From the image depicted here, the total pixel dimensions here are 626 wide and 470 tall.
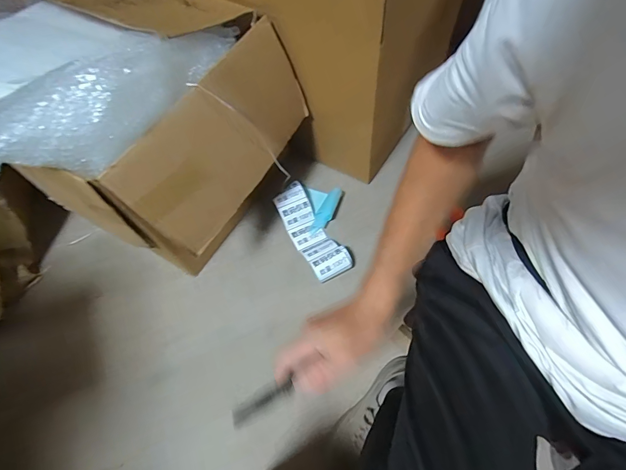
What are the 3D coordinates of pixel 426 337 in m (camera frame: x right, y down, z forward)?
(0.131, 0.119, 0.411)

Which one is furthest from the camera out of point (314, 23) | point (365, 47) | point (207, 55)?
point (365, 47)

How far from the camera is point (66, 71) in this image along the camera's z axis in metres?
0.45

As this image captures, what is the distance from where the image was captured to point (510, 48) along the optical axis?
20.0 cm

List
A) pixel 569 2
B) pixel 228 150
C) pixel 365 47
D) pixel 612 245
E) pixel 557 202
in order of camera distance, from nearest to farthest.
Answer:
pixel 569 2, pixel 612 245, pixel 557 202, pixel 228 150, pixel 365 47

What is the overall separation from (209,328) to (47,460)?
1.263ft

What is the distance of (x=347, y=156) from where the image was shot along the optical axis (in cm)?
109.6

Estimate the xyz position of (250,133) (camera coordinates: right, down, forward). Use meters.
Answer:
(-0.125, -0.203, 0.708)

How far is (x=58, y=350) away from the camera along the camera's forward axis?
811 millimetres

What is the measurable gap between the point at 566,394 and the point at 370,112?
0.86 meters

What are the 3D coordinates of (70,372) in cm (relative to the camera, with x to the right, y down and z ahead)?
(-53.7, 30.4, 78.2)

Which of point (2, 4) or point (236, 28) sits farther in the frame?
point (2, 4)

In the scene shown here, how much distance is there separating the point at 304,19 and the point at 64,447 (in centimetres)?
100.2

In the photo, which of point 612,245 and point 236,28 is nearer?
point 612,245

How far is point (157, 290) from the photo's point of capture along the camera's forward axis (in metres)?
0.84

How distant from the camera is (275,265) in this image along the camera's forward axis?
0.87 meters

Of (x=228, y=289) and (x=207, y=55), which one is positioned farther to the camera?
(x=228, y=289)

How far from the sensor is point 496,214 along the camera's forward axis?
1.472 ft

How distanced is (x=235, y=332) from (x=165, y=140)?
43.7cm

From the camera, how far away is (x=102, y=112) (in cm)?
47.8

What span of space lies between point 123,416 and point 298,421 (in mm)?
361

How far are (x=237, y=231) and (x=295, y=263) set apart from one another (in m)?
0.17

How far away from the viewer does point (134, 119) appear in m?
0.52
